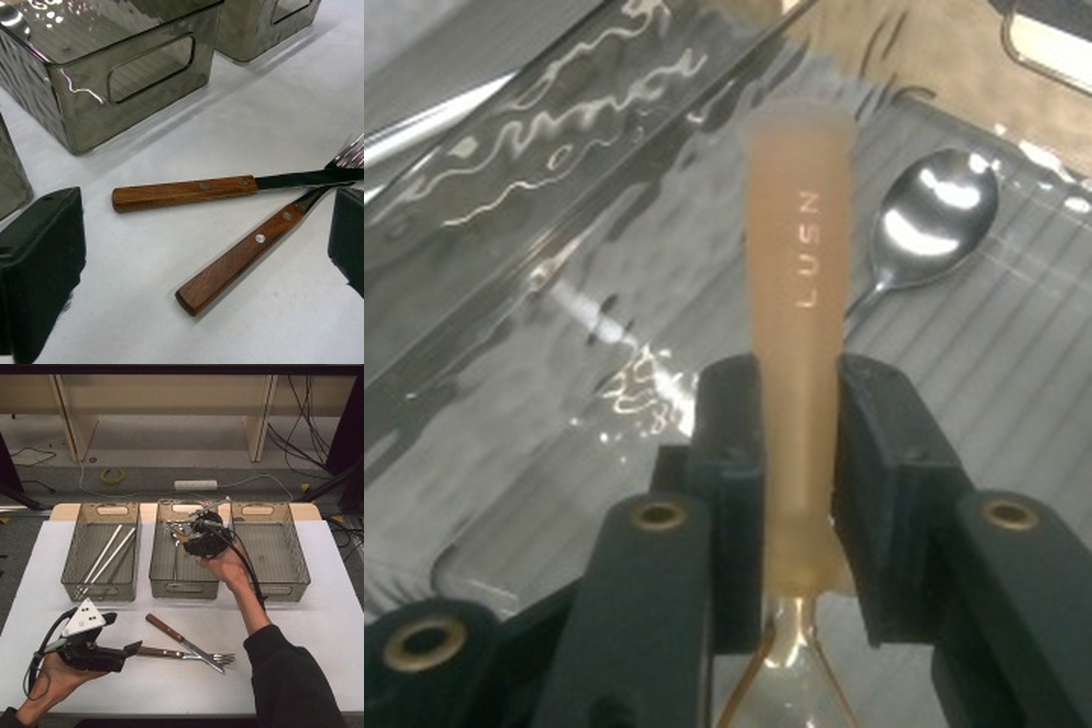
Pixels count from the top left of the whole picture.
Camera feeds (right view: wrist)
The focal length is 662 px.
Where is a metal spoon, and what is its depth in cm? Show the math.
Location: (929, 214)
Edge pixels: (884, 201), (950, 267)
Size in the image = √((950 − 884)² + (267 − 201)²) = 93 px
Real size ≈ 3.1 cm
Distance = focal length × real size ÷ size in the image = 662 × 3.1 ÷ 93 = 22.1 cm
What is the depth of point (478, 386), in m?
0.17
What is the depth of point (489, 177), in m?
0.19
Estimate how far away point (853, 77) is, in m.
0.23
